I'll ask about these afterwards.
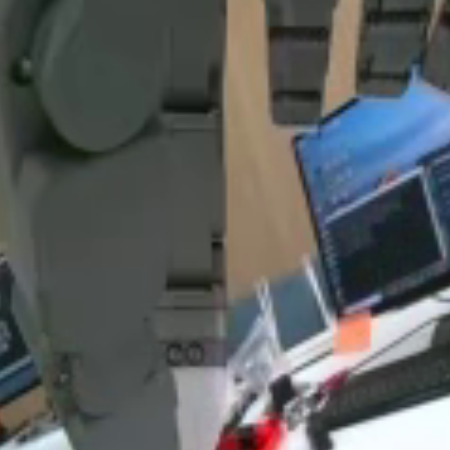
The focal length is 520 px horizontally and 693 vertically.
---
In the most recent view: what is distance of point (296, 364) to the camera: ~135.2 centimeters
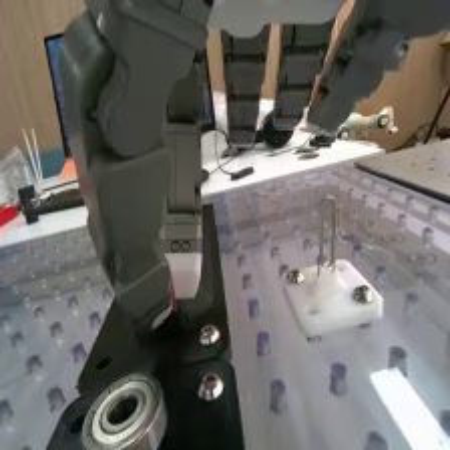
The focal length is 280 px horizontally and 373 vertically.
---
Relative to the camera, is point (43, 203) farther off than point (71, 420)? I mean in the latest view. yes
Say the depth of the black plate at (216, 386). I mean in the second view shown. ~10.4 centimeters
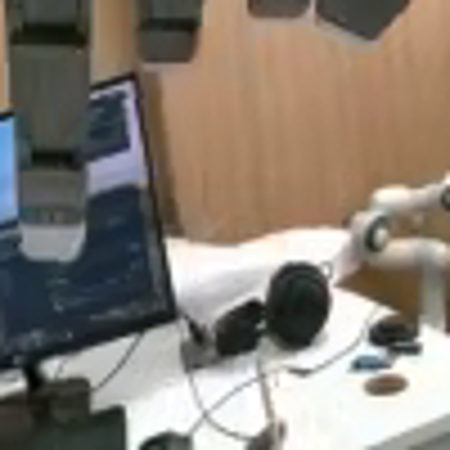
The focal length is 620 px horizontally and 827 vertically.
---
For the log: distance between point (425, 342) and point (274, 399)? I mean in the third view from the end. ~31.9 centimeters
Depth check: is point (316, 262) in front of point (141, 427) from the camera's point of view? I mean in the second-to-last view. no
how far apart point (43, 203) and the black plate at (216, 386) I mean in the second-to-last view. ~94.5 centimeters
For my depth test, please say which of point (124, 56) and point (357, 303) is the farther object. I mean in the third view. point (124, 56)
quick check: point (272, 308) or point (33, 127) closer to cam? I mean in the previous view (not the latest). point (272, 308)
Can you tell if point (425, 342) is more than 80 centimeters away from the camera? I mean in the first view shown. yes
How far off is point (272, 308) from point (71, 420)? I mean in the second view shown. ~9.8 centimeters
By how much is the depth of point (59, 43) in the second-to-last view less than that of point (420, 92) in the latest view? 213.9 centimeters
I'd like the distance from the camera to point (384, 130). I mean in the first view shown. ~100.2 centimeters
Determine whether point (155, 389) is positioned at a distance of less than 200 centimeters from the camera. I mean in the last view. yes
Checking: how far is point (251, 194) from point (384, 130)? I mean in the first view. ~200.9 centimeters
